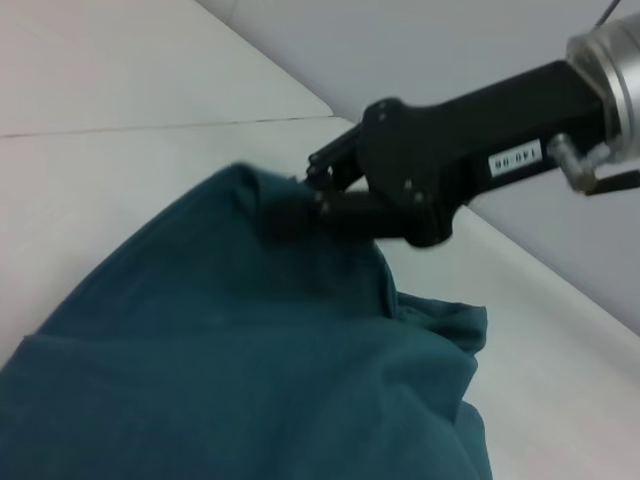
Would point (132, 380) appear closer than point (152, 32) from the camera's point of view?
Yes

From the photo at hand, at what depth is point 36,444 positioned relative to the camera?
25.6 centimetres

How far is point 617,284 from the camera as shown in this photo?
71.4 cm

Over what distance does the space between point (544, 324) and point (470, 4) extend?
333 mm

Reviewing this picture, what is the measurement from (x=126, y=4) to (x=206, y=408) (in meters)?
0.562

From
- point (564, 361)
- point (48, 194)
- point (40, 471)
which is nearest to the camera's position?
point (40, 471)

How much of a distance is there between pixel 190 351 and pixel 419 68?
1.709ft

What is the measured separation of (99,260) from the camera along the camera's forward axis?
0.366m

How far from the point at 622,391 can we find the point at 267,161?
0.345 meters

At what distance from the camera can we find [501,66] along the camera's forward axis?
0.719 meters

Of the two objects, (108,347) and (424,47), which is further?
(424,47)

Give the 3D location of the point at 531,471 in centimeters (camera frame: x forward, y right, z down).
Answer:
(41.6, 12.4, 13.6)

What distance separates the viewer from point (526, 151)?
0.319m

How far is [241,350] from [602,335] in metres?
0.431

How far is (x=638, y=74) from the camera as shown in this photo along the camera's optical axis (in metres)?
0.309

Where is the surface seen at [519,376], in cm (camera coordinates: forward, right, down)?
(50.7, 14.3, 9.8)

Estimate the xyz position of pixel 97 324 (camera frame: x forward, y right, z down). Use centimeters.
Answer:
(31.9, -10.2, 3.9)

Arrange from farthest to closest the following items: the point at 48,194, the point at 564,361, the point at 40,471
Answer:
the point at 564,361, the point at 48,194, the point at 40,471

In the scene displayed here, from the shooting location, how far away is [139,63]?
0.622m

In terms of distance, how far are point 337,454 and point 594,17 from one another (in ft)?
1.708

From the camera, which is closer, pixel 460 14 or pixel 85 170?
pixel 85 170

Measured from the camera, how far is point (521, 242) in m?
0.748

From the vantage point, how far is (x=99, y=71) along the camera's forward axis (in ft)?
1.851
